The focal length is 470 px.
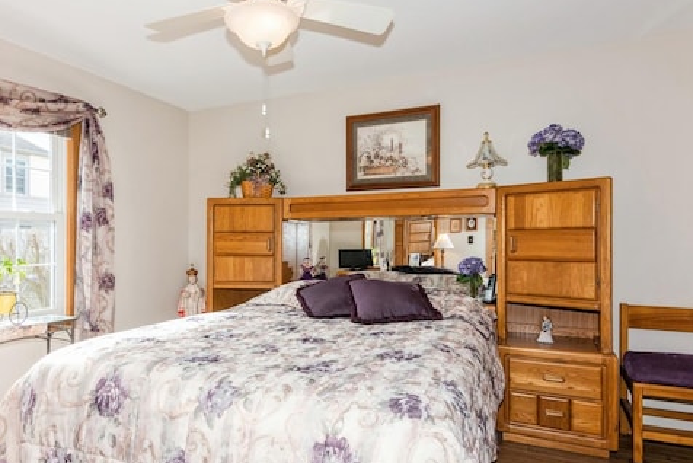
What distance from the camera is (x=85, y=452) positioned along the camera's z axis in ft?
5.27

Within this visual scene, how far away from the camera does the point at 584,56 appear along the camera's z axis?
129 inches

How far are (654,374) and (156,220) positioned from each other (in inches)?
148

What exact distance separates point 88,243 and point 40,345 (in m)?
0.78

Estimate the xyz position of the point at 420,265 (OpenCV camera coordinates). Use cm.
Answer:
(52, 25, 340)

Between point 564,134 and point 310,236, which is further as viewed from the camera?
point 310,236

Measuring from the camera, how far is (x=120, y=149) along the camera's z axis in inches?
147

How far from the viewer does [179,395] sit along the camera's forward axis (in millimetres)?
1533

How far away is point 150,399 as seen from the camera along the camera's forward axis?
156 cm

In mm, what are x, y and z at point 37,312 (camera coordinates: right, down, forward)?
(-2193, 572, 3155)

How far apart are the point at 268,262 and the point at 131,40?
1836 millimetres

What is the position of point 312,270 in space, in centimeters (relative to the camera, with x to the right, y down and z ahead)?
(-28, 31, 373)

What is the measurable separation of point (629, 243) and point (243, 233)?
2.72 m

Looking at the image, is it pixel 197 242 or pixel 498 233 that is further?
pixel 197 242

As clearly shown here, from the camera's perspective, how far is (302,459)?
4.38 ft

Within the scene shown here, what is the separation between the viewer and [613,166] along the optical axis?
318 centimetres

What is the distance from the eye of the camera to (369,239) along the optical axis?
11.7 feet

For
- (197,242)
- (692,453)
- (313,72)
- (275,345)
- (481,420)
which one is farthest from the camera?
(197,242)

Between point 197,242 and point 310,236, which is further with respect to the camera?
point 197,242

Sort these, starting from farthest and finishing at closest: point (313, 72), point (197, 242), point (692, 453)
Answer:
point (197, 242) > point (313, 72) > point (692, 453)

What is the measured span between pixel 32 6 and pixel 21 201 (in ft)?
4.27

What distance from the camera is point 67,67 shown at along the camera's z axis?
3.32 metres

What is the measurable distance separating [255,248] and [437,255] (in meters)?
1.43
